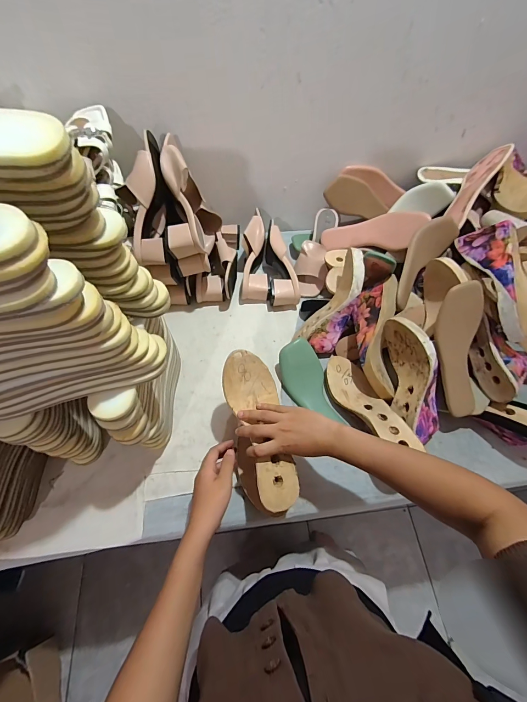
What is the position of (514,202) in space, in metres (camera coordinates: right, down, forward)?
(0.536, -0.317, 0.657)

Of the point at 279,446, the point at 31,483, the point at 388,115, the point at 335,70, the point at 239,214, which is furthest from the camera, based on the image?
the point at 239,214

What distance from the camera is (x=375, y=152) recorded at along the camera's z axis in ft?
2.28

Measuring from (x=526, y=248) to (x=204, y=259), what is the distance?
66.2cm

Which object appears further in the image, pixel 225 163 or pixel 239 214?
pixel 239 214

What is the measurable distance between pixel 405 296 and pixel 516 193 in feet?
1.13

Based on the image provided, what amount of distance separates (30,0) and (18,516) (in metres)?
0.77

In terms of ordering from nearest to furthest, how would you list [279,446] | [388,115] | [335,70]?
[279,446], [335,70], [388,115]

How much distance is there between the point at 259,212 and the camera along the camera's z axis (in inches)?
29.56

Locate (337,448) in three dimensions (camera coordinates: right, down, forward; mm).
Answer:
(101, 133, 420)

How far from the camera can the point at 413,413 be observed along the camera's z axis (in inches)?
20.94

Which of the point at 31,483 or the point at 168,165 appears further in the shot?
the point at 168,165

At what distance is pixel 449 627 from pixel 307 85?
1548 millimetres

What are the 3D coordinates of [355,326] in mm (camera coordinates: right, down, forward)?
(182, -49, 605)

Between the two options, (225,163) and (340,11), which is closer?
(340,11)

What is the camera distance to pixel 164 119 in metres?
0.59

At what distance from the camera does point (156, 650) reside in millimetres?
307

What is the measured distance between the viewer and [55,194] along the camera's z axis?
0.25m

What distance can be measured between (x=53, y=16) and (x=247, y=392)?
66.0 cm

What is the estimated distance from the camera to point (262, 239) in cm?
72.3

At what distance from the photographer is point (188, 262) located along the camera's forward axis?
0.61m

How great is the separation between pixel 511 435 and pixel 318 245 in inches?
21.43

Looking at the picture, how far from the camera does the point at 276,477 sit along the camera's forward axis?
44.8cm
